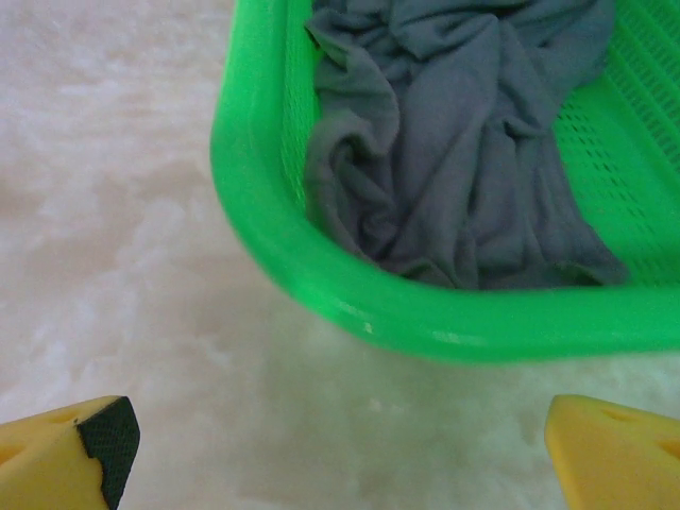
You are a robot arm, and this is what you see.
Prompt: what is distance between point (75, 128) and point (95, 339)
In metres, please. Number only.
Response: 0.141

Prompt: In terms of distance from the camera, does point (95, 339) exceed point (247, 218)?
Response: yes

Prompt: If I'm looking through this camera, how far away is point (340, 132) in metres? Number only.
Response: 0.168

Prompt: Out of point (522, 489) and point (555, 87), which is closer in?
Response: point (522, 489)

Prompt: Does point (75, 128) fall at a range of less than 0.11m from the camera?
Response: no

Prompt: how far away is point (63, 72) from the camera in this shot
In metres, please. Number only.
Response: 0.272

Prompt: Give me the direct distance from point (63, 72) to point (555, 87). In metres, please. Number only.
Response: 0.316

